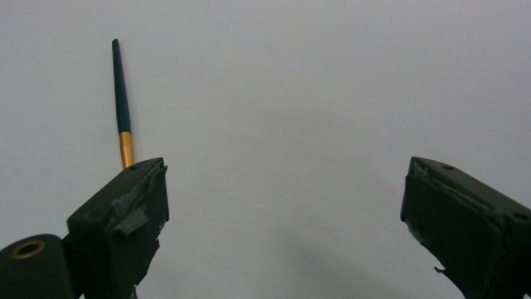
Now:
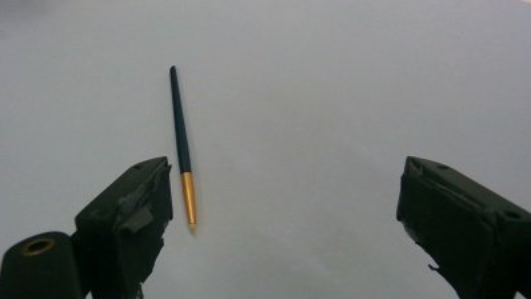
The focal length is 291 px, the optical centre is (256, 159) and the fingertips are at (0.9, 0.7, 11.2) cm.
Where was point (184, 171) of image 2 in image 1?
[122, 130]
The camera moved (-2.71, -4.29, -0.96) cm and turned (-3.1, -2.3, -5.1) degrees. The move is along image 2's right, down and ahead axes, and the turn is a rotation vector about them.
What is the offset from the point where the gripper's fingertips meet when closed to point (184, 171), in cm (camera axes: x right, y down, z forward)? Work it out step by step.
Match in image 1: (122, 130)
Lens distortion: small
With the camera's turn undone = (122, 130) rotated by (3.1, 2.3, 5.1) degrees = (139, 103)
Shift in y = 103 − 171 = -68 px
Pixels from centre = 103 − 159 = -56 px
Depth = (focal length × move down − pixels from centre × move ahead) / shift = (291 × (-4.29) − (-56) × (-0.96)) / (-68) = (-1248.39 − 53.76) / (-68) = -1302.15 / (-68) = 19.1 cm
Right of the camera = (x − centre x) × depth / focal length = (184 − 256) × 19.1 / 291 = -4.7 cm
Down from the camera = (y − centre y) × depth / focal length = (171 − 159) × 19.1 / 291 = 0.8 cm
Offset = (right, down, depth) − fingertips = (-4.7, 0.8, 19.1) − (0.9, 0.7, 11.2) = (-5.6, 0.1, 7.9) cm
Between the fingers? no
